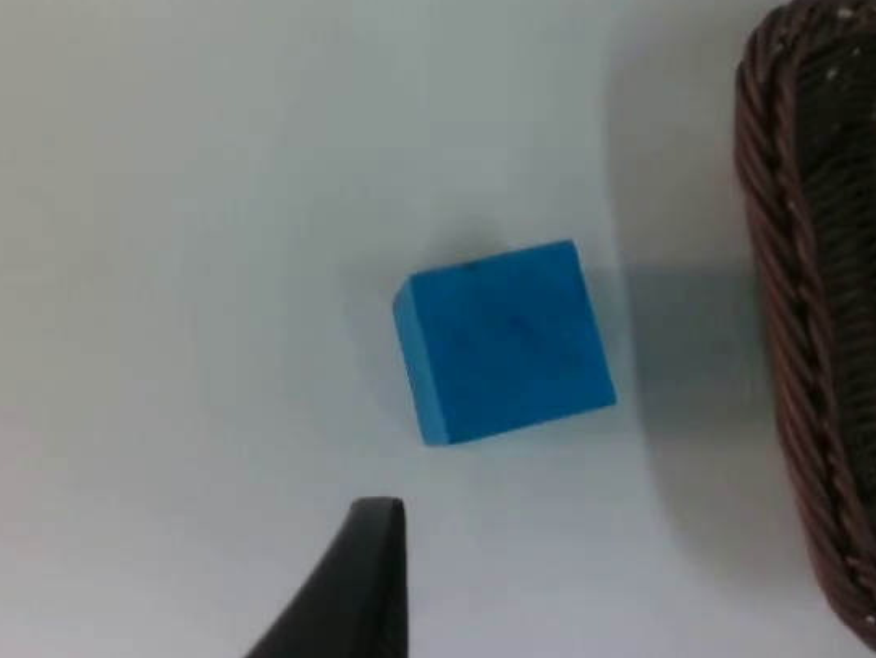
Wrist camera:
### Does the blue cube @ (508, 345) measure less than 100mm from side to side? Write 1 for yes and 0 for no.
1

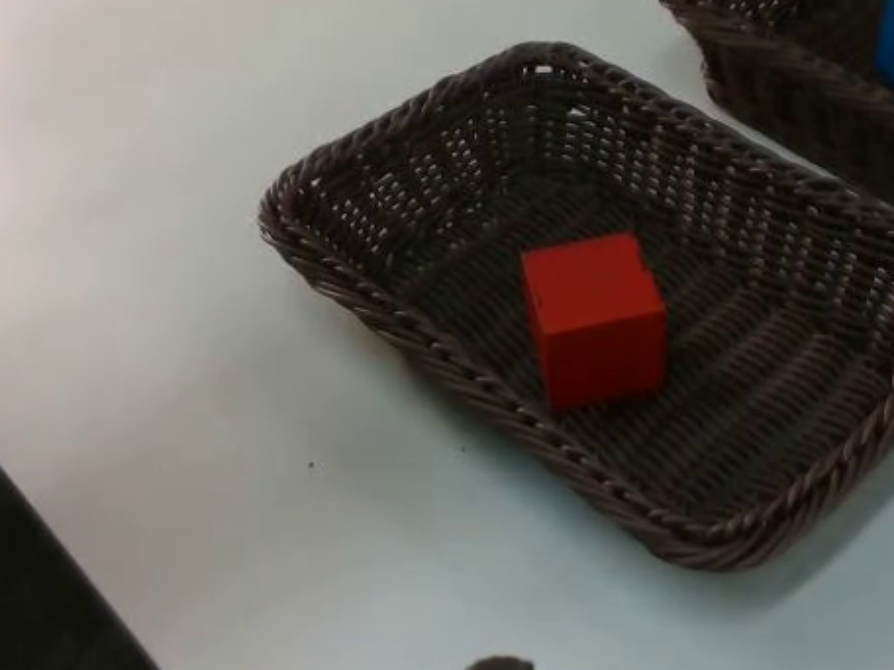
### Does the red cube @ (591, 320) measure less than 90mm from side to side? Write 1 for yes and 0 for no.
1

